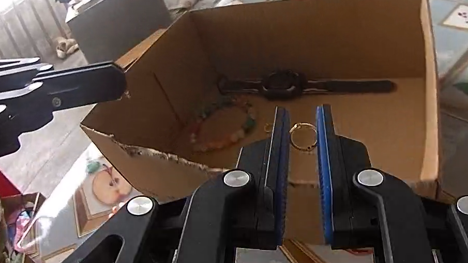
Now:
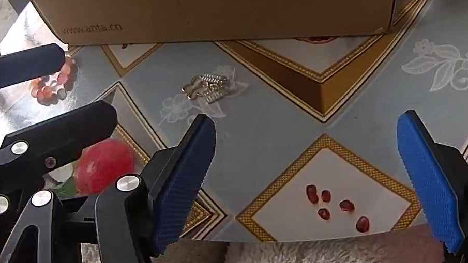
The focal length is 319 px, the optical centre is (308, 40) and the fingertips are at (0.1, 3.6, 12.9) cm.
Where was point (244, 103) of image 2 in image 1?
out of view
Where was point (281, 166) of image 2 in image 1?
out of view
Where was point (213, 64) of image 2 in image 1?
[269, 258]
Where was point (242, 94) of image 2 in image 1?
out of view
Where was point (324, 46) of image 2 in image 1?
[362, 259]
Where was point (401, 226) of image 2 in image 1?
out of view
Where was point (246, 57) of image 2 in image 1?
[297, 257]
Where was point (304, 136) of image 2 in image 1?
out of view
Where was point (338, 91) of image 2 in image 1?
out of view
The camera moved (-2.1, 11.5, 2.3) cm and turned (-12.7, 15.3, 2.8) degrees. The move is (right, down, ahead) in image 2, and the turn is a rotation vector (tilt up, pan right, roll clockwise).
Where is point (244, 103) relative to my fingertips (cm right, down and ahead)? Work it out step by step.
In image 1: out of view, so can't triangulate
Estimated depth ≈ 18.7 cm
Right of the camera = (x - centre x) × depth / focal length = (244 - 308) × 18.7 / 319 = -3.8 cm
Down from the camera = (y - centre y) × depth / focal length = (103 - 40) × 18.7 / 319 = 3.7 cm
Offset = (right, down, depth) - fingertips = (-3.8, 3.7, 18.7) - (0.1, 3.6, 12.9) = (-3.9, 0.1, 5.8) cm
Between the fingers? no
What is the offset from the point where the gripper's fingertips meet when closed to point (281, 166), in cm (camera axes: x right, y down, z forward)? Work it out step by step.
In image 1: out of view, so can't triangulate
Estimated depth ≈ 15.7 cm
Right of the camera ≈ -1.4 cm
Down from the camera ≈ 6.6 cm
Offset = (right, down, depth) - fingertips = (-1.4, 6.6, 15.7) - (0.1, 3.6, 12.9) = (-1.5, 3.0, 2.8) cm
Between the fingers? no
